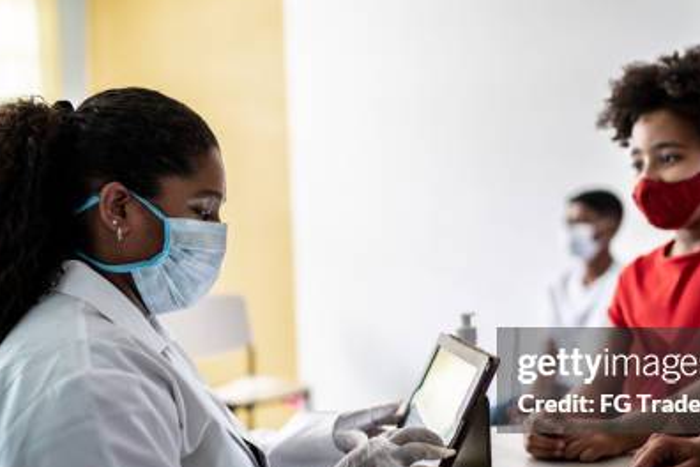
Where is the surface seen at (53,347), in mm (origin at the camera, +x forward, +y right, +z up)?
(1133, -371, -144)

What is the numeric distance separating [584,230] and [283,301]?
1.84 metres

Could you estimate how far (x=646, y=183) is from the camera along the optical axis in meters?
1.81

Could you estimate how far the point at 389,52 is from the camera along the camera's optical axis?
149 inches

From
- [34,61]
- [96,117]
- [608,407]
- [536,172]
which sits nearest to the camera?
[96,117]

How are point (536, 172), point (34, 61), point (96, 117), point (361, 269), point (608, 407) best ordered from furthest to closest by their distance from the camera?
point (34, 61)
point (361, 269)
point (536, 172)
point (608, 407)
point (96, 117)

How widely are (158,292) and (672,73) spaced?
1.17m

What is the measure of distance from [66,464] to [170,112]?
53 cm

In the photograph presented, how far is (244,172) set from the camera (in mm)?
4552

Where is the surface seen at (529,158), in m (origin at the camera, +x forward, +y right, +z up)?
(3.26, 0.66, 0.28)

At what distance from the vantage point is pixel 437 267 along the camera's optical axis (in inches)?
143

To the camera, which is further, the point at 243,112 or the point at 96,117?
the point at 243,112

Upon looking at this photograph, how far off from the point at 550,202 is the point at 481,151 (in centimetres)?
39

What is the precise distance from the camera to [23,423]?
3.49 feet

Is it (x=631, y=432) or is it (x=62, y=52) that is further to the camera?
(x=62, y=52)

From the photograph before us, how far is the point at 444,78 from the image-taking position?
3577 mm

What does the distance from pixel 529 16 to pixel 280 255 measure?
1756 millimetres

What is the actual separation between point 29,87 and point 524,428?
423cm

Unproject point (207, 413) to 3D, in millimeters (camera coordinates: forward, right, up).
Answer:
(1255, -200, -253)

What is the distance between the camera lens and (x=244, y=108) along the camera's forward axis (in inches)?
178

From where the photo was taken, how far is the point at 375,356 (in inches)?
153

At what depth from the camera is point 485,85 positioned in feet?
11.2

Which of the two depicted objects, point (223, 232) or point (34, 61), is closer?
point (223, 232)
